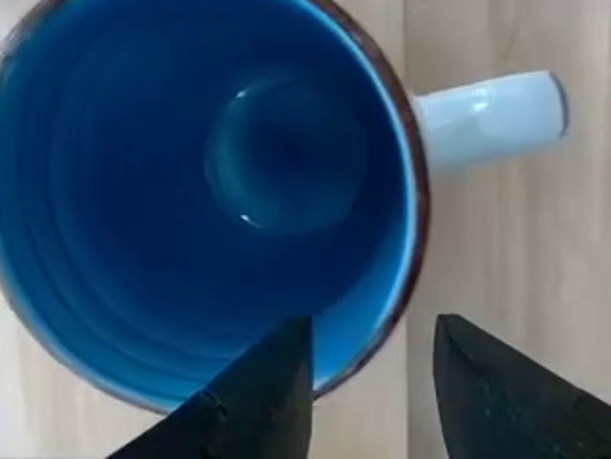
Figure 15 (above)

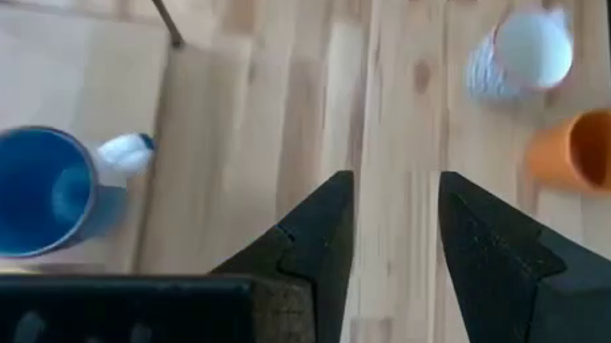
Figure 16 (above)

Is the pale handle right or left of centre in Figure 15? right
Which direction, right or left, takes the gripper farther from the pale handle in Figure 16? right
